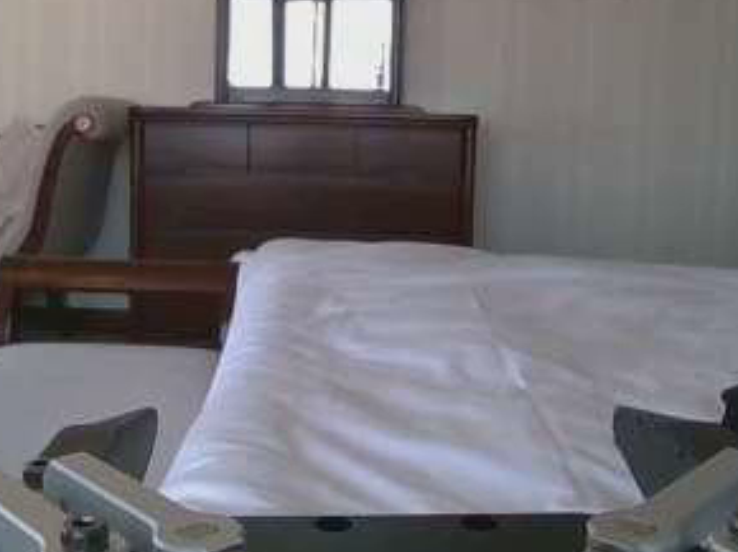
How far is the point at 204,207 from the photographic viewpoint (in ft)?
10.707

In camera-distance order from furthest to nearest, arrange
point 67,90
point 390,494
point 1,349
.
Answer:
1. point 67,90
2. point 1,349
3. point 390,494

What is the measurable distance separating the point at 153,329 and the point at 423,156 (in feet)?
3.480

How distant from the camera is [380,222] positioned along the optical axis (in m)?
3.292

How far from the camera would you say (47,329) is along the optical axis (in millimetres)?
3559

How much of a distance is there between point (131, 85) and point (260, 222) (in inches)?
33.37

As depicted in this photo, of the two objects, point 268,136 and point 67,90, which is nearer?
point 268,136

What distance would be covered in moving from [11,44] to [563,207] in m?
2.152

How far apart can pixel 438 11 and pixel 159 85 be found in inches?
42.33

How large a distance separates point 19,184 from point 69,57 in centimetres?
73.8

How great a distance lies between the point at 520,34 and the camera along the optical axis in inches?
145.05

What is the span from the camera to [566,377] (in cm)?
98.4

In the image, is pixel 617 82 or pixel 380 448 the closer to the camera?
pixel 380 448

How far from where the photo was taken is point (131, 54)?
3645 millimetres

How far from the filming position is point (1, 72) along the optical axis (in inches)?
143.20

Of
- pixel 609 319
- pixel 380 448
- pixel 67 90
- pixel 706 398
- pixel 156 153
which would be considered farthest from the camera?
pixel 67 90

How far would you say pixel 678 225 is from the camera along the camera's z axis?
12.506 ft

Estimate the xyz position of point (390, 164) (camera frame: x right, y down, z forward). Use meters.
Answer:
(0.068, -0.369, 3.264)

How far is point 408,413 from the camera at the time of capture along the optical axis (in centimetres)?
87.2

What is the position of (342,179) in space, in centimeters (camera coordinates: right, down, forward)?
(-9.0, -31.9, 326.4)

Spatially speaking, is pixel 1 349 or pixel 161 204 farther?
pixel 161 204

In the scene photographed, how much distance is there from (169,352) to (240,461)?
1025 mm

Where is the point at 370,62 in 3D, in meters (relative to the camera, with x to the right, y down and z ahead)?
(0.002, -0.790, 3.647)
